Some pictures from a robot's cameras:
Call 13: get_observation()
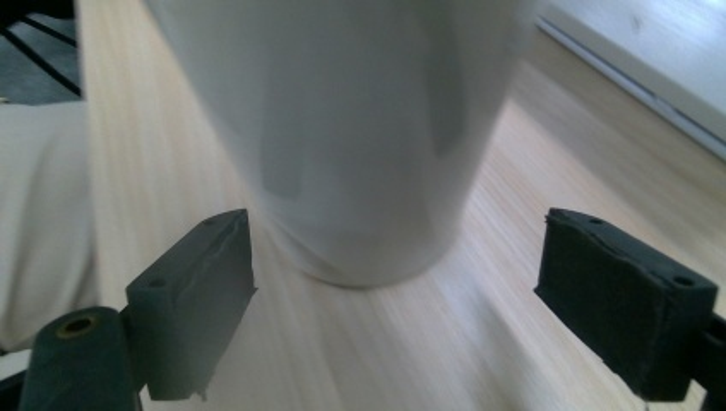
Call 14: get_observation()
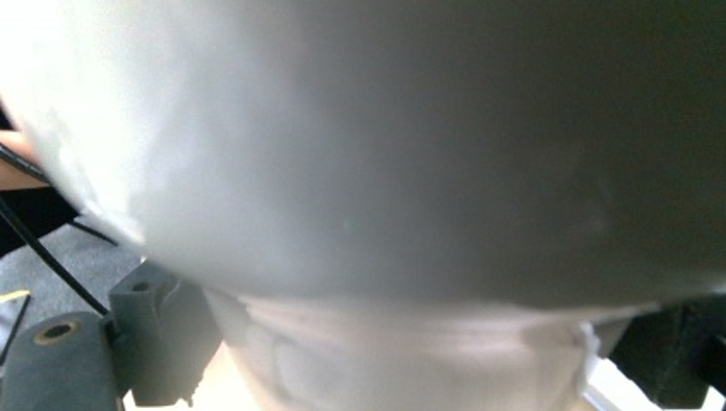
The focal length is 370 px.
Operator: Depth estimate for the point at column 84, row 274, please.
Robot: 136.6 cm
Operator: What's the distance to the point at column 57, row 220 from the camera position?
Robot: 134.0 cm
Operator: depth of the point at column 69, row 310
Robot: 124.2 cm
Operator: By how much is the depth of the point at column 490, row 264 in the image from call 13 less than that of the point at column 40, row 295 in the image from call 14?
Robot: 116.3 cm
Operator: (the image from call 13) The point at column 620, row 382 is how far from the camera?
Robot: 11.5 cm
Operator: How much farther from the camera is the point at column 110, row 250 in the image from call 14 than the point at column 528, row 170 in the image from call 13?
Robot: 130.4 cm
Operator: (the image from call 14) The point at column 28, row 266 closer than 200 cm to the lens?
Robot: Yes
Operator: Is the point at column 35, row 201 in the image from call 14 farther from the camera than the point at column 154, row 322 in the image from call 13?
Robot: Yes
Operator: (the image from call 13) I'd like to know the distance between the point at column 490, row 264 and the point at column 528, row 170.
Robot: 5.0 cm
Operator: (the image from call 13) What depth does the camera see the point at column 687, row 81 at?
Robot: 16.3 cm
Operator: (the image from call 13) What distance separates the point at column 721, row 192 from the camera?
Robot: 15.1 cm
